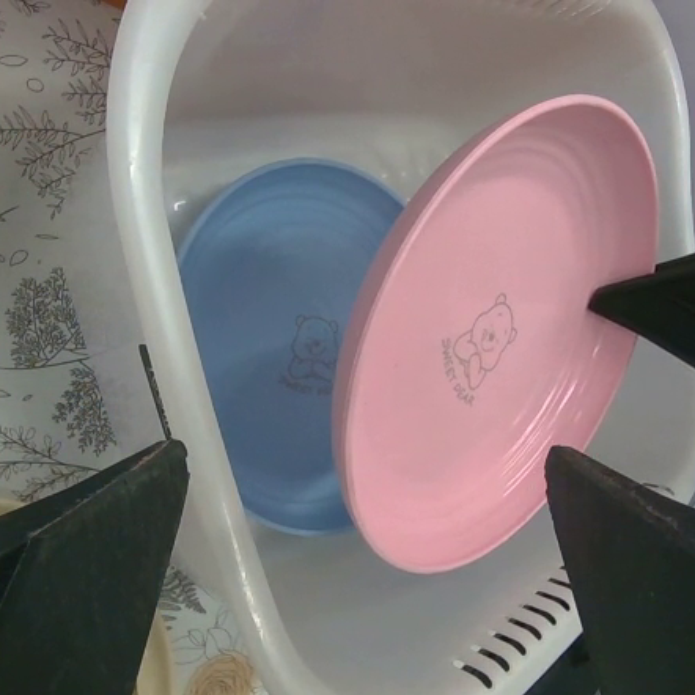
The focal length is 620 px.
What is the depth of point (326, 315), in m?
0.350
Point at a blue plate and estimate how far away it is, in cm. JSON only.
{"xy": [275, 258], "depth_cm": 32.7}
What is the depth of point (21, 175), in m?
0.255
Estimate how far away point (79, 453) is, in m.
0.273
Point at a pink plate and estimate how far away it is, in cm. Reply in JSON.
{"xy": [478, 365], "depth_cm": 26.3}
